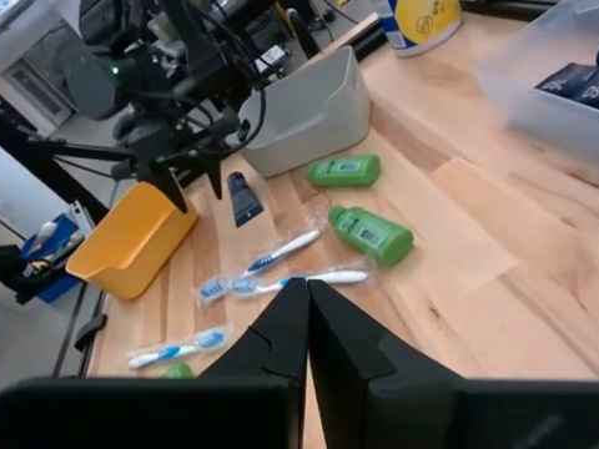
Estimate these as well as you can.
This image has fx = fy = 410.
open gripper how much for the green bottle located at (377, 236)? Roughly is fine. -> Around 4 centimeters, I'd say.
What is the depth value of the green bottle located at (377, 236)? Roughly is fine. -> I'd say 37 centimeters.
